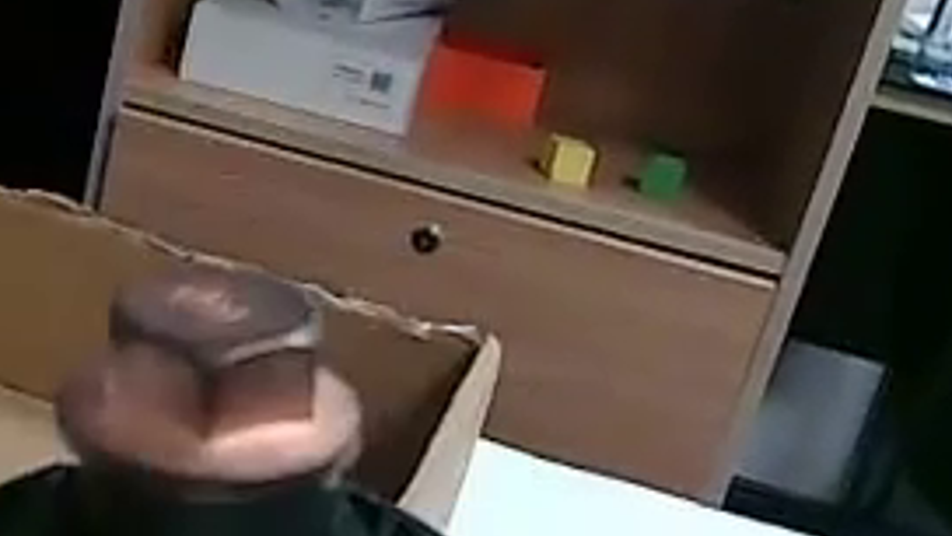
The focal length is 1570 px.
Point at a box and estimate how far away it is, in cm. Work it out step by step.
Location: (348, 71)
Opposite edges: (190, 17), (420, 76)
Apparent size = √((420 - 190)² + (76 - 17)²) = 237 px
Physical size ≈ 18.7 cm
Depth = focal length · physical size / apparent size = 1570 · 18.7 / 237 = 123.9 cm
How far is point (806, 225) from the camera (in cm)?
111.7
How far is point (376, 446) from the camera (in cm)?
39.0
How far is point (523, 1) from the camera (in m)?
1.369
